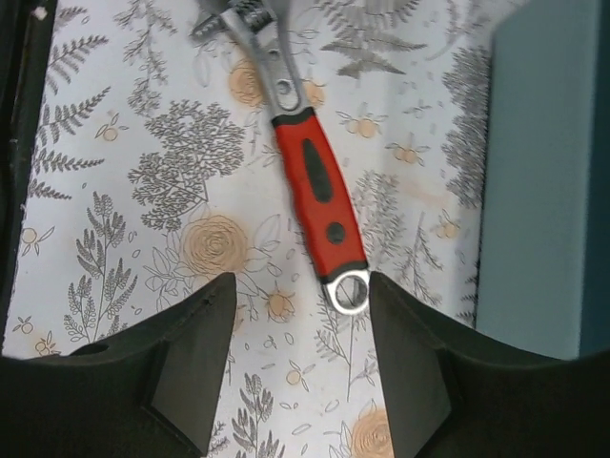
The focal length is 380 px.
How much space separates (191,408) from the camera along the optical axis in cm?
9.2

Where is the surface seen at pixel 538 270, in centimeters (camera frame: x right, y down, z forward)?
(13.6, 2.2, 21.7)

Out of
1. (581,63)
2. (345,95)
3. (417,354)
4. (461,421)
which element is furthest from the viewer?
(345,95)

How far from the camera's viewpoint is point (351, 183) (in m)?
0.252

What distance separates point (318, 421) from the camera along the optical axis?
9.68 inches

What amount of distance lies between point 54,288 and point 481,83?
316 millimetres

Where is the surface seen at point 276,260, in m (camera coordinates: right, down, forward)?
(-0.018, 0.018, 0.241)

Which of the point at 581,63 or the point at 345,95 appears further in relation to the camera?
the point at 345,95

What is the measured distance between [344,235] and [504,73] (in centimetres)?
16.3

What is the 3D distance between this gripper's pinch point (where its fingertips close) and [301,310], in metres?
0.100

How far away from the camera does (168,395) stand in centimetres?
7.7

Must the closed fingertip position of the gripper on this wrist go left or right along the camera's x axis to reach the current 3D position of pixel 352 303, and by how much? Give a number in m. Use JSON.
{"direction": "right", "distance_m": 0.033}

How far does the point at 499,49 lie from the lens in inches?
10.51

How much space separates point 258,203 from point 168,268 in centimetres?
6.8

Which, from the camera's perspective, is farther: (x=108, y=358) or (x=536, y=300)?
(x=536, y=300)

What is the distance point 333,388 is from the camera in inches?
9.78

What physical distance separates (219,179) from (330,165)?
6.9 cm

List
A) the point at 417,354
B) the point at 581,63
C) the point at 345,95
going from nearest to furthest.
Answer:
the point at 417,354, the point at 581,63, the point at 345,95

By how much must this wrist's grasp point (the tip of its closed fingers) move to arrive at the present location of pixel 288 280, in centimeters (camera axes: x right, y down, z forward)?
(-1.0, 1.1, 9.3)

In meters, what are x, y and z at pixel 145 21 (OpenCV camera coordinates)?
(-0.097, -0.128, 0.224)

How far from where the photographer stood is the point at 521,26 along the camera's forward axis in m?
0.247

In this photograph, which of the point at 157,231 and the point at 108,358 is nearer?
the point at 108,358

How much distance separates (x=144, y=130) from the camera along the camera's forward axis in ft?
0.734

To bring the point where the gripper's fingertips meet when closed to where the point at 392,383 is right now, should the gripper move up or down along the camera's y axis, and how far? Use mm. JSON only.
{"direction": "down", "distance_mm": 25}

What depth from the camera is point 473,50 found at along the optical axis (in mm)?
275

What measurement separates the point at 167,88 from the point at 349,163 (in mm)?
124

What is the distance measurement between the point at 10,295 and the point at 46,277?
2.0 cm
